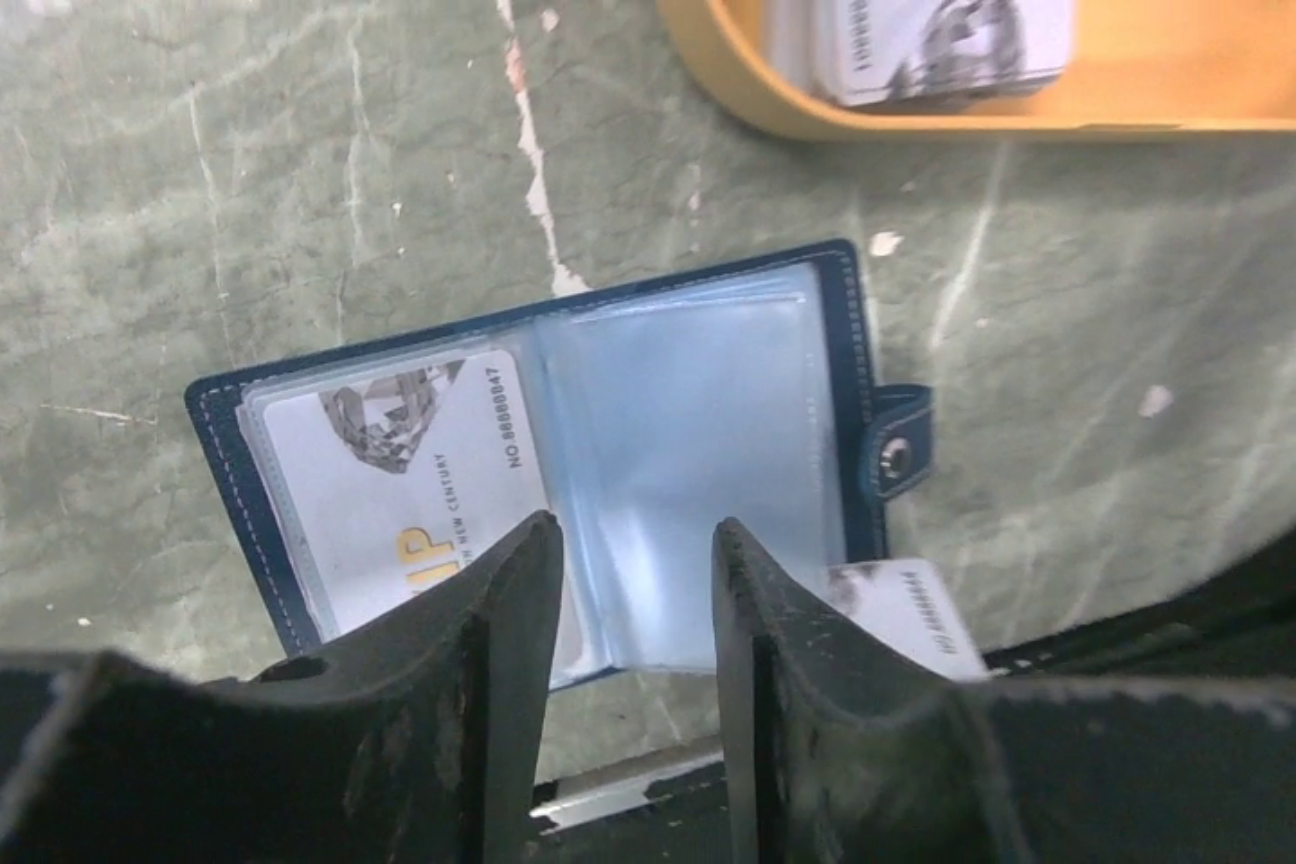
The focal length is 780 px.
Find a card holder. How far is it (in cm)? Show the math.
Pixel: (656, 405)
Opposite edges: (252, 569), (927, 419)
Size in pixels = √((927 - 252)² + (569 - 419)²) = 691 px
Real size ≈ 16.3 cm
Depth = focal length · real size / size in pixels = 780 · 16.3 / 691 = 18.4 cm
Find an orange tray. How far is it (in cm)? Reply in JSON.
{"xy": [1187, 63], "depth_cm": 20.1}
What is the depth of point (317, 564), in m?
0.176
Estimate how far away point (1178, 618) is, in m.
0.149
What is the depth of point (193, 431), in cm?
17.4
